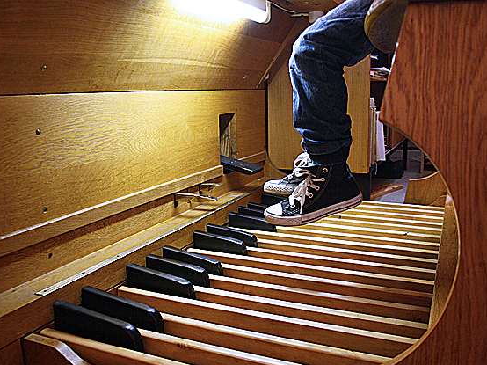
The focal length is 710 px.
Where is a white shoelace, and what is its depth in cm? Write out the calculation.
Location: (304, 190)
Endpoints: (292, 208), (313, 175)
Apparent size = √((313 − 292)² + (208 − 175)²) = 39 px
Real size ≈ 10.4 cm
Distance from the camera = focal length × real size ÷ apparent size = 710 × 10.4 ÷ 39 = 189.3 cm
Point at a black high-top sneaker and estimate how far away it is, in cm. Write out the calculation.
Location: (317, 196)
Endpoints: (268, 221), (352, 178)
Apparent size = √((352 − 268)² + (221 − 178)²) = 94 px
Real size ≈ 25.4 cm
Distance from the camera = focal length × real size ÷ apparent size = 710 × 25.4 ÷ 94 = 191.9 cm
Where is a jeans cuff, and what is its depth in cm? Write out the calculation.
Location: (332, 156)
Endpoints: (311, 160), (349, 153)
Apparent size = √((349 − 311)² + (160 − 153)²) = 39 px
Real size ≈ 10.3 cm
Distance from the camera = focal length × real size ÷ apparent size = 710 × 10.3 ÷ 39 = 187.5 cm
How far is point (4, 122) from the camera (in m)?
1.711
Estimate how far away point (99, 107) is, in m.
2.004
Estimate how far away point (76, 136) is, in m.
1.924
